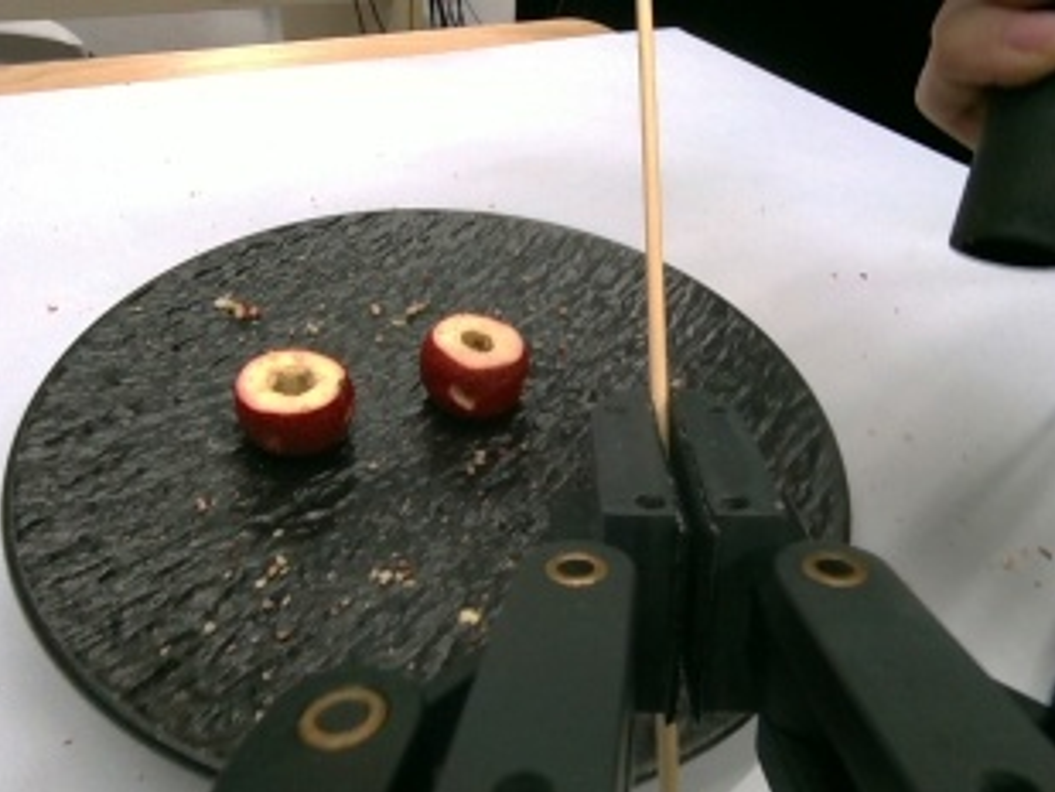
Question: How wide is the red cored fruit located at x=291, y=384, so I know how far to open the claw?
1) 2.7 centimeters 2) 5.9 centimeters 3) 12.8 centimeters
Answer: 1

